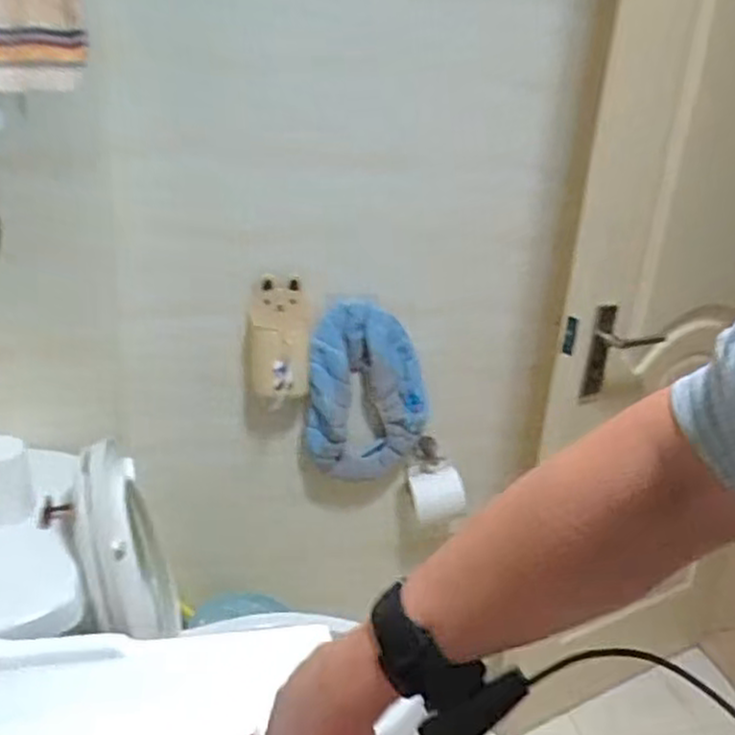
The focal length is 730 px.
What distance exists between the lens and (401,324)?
1.572m

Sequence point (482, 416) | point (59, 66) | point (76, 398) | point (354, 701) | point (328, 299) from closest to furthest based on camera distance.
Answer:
point (354, 701) < point (59, 66) < point (76, 398) < point (328, 299) < point (482, 416)

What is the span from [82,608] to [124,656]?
0.278m

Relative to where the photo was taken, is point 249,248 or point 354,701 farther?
point 249,248

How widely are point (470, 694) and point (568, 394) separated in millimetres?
964

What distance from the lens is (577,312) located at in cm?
127.2

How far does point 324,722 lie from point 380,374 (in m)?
1.151

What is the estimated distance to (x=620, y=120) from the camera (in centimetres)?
113.1

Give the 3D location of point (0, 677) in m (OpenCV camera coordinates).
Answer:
(-0.323, 0.273, 0.634)

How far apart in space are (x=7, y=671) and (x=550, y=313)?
4.403ft

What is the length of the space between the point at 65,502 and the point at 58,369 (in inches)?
11.59

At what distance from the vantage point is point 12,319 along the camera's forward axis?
1228mm

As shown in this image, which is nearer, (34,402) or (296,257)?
(34,402)

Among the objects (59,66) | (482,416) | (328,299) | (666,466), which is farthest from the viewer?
(482,416)

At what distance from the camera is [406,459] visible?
1631 mm

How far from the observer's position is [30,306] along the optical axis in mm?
1225

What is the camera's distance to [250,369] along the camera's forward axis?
1426 mm

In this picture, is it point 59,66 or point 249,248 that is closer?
point 59,66

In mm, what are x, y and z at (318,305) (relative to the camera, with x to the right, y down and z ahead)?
(-101, -126, 1506)

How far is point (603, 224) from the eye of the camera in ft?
4.044

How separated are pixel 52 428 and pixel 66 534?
315mm

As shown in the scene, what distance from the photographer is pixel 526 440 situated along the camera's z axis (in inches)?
67.12

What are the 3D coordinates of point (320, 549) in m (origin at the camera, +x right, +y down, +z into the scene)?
(-0.107, 0.411, 1.644)
